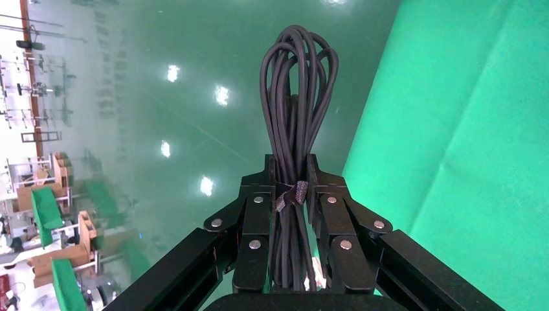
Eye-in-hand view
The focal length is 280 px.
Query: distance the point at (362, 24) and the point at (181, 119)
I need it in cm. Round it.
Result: 50
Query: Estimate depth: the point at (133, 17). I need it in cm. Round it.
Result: 81
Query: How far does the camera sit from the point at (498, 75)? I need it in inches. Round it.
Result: 11
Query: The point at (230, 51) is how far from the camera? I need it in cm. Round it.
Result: 55
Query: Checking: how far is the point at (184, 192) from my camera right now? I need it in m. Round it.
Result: 0.77
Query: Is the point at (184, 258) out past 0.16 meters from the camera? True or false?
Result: False.
